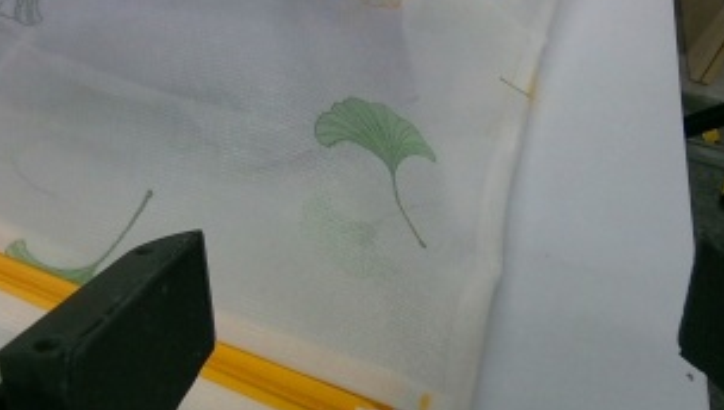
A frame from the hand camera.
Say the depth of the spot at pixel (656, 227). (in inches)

8.4in

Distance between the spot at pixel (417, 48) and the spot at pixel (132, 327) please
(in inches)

9.9in

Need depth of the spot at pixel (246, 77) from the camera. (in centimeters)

26.6cm

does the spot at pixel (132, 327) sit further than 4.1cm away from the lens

yep

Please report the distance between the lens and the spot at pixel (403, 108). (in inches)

10.2in

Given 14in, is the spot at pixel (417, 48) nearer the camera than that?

yep

